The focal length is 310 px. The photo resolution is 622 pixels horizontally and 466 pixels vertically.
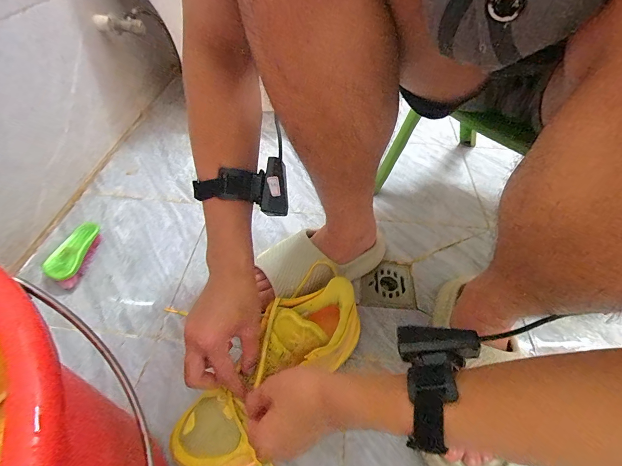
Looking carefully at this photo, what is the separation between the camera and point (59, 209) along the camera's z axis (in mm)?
674

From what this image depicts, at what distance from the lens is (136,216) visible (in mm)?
680

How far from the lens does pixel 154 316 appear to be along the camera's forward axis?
1.749 feet

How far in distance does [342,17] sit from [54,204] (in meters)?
0.725

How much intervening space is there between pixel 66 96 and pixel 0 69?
144 millimetres

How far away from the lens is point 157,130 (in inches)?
37.88

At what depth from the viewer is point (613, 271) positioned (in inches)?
7.13

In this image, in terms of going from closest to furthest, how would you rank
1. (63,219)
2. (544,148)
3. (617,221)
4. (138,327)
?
(617,221) < (544,148) < (138,327) < (63,219)

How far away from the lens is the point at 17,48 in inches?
22.86

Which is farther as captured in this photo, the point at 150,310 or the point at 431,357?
the point at 150,310

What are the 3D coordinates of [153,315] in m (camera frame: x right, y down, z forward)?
(-0.268, 0.140, 0.535)

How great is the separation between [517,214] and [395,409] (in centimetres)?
17.6

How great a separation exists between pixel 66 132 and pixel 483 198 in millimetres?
959

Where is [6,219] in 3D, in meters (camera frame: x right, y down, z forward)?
(-0.544, -0.025, 0.561)

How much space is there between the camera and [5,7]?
22.01 inches

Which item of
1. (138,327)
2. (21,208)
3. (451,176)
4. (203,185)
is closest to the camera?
(203,185)

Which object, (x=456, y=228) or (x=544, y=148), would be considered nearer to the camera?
(x=544, y=148)

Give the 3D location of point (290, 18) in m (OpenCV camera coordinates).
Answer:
(-0.014, -0.149, 0.218)

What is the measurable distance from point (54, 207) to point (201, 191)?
1.676 feet

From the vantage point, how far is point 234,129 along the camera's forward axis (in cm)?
36.6

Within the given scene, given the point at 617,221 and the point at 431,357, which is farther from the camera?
the point at 431,357

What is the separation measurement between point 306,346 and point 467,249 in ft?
1.349

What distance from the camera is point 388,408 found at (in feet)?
0.803
